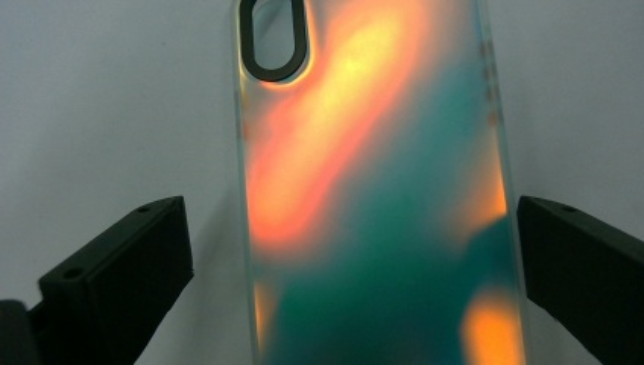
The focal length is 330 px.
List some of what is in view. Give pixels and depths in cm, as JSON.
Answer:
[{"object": "iridescent orange-and-teal phone case", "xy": [372, 189], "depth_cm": 8.9}]

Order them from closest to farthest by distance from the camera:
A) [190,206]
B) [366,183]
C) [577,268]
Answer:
1. [577,268]
2. [366,183]
3. [190,206]

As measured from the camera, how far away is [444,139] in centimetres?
8.8

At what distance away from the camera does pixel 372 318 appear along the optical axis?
3.41 inches

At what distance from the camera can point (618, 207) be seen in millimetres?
97

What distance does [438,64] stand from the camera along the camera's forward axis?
0.101m

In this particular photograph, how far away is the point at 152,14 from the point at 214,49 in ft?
0.093

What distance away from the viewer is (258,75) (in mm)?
108

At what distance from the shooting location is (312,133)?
0.091 metres

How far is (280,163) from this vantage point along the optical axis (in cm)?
9.3

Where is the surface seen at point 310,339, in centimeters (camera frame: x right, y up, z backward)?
(-0.3, -4.2, -8.8)

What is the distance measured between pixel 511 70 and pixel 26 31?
0.569 ft

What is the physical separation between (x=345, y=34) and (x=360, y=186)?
4.3cm

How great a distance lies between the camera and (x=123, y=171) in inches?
4.51

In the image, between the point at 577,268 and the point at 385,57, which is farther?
the point at 385,57

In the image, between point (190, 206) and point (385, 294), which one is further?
point (190, 206)

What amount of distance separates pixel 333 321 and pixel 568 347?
2.39 inches

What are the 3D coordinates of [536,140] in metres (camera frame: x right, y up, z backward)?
(0.066, 0.013, -0.101)
